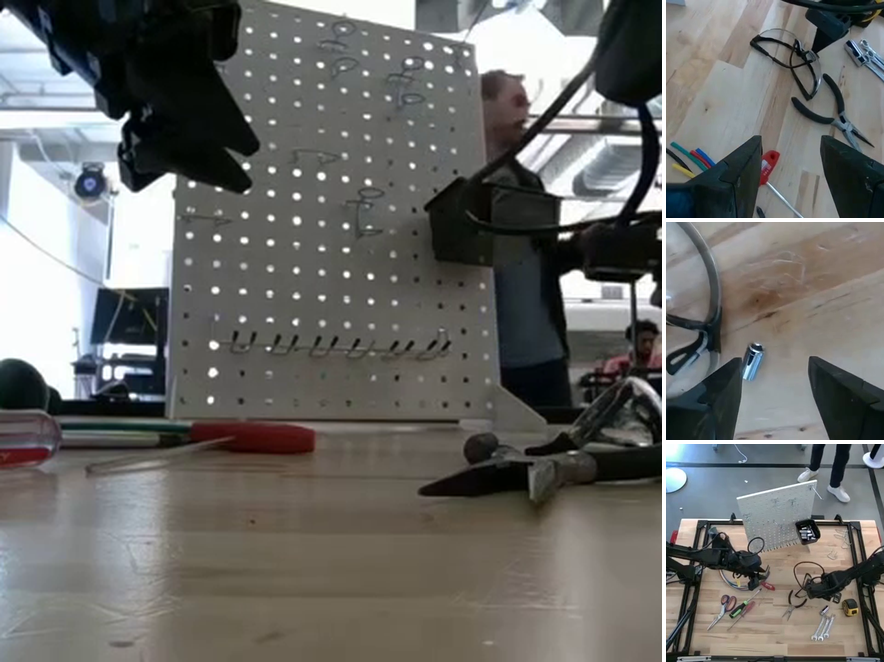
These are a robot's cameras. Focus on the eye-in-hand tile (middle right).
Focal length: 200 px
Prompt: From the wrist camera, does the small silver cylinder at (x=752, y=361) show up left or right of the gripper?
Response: Left.

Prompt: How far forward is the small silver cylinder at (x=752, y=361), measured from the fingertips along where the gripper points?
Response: 0.015m.

